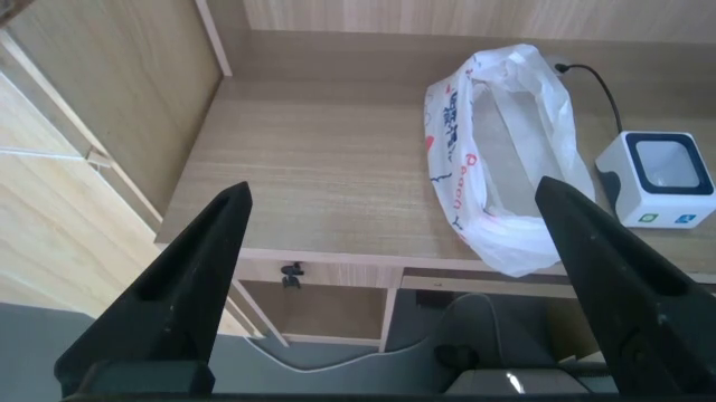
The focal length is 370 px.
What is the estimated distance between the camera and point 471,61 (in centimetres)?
52.4

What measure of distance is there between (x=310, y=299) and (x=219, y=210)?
0.962 metres

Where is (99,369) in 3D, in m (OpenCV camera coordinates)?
(-0.044, 0.028, 0.064)

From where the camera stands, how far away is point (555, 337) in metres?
1.055

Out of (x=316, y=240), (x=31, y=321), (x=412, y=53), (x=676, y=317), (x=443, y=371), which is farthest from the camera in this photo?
(x=31, y=321)

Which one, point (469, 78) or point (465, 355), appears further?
point (465, 355)

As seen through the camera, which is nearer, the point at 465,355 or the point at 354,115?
the point at 354,115

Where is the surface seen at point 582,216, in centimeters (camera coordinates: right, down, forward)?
(6.5, 0.2, 10.6)

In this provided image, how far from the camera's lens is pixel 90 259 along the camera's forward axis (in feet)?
2.171

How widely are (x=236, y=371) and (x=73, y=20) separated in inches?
37.39

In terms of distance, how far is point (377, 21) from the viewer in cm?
69.4

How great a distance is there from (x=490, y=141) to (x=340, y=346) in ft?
2.523

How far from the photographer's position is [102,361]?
0.218 feet

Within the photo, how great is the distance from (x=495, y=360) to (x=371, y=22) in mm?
937

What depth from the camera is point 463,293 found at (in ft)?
3.813

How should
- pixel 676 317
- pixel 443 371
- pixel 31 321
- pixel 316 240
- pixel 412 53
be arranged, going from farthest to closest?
pixel 31 321 → pixel 443 371 → pixel 412 53 → pixel 316 240 → pixel 676 317

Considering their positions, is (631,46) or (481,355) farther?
(481,355)

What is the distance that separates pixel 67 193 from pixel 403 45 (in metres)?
0.587

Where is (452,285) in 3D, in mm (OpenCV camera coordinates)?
(151, 118, 573)

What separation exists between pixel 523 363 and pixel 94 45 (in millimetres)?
1172

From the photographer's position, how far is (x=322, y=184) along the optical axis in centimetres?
51.4

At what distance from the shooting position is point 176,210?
0.493 m

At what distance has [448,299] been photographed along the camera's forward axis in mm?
1158
